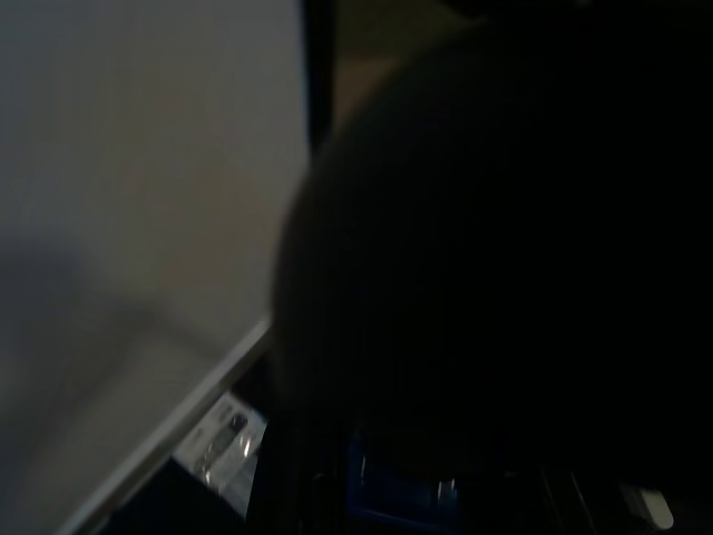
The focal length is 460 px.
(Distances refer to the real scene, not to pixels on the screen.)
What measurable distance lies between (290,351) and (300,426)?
1.5 centimetres

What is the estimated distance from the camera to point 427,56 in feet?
0.264

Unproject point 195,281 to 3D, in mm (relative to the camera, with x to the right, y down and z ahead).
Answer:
(-135, 10, 384)

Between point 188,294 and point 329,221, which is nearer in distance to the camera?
point 329,221

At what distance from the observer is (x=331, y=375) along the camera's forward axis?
85 mm

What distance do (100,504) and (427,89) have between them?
65.5 centimetres

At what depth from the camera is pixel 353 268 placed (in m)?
0.079

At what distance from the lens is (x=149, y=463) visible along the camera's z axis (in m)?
0.591

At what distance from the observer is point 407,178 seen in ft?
0.249

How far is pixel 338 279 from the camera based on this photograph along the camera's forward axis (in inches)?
3.18

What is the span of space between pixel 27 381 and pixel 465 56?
334 mm

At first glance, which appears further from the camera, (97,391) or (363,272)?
(97,391)

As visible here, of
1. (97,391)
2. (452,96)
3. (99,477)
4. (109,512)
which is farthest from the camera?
(109,512)

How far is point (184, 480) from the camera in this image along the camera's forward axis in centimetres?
63.3

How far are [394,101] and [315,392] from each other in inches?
2.18

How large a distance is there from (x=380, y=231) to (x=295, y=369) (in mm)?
32

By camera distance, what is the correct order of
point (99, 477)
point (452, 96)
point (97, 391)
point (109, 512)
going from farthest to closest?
point (109, 512)
point (99, 477)
point (97, 391)
point (452, 96)

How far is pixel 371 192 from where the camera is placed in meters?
0.078

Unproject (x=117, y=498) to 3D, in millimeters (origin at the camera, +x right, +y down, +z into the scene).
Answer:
(-302, 291, 577)

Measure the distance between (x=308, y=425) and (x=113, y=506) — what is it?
0.637 metres

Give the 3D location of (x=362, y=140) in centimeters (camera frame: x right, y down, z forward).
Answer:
(0.1, -2.3, 8.0)

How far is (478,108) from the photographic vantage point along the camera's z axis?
0.238 ft

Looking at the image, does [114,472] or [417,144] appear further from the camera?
[114,472]
